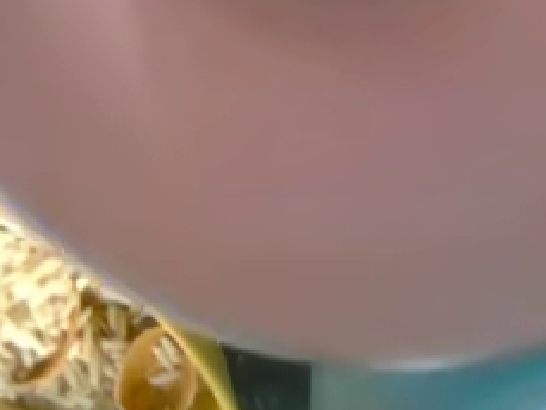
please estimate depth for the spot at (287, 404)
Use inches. About 6.7 in.
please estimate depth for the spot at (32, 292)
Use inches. About 6.0 in.
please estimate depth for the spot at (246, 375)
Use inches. About 6.6 in.
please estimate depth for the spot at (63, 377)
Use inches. About 6.1 in.
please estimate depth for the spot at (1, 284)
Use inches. About 6.0 in.
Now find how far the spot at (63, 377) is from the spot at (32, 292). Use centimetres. About 1.8 cm.
